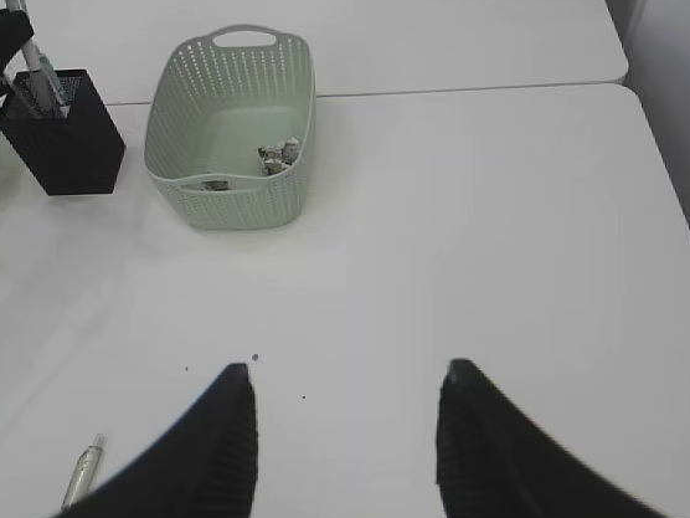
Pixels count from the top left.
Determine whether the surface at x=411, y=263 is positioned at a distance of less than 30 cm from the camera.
no

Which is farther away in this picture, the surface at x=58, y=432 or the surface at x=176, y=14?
the surface at x=176, y=14

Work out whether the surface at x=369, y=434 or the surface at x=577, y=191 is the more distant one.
the surface at x=577, y=191

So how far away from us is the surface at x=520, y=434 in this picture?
~8.9 cm

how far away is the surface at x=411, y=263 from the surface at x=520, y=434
~49.6 cm

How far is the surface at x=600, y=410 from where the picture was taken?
~49.2 cm

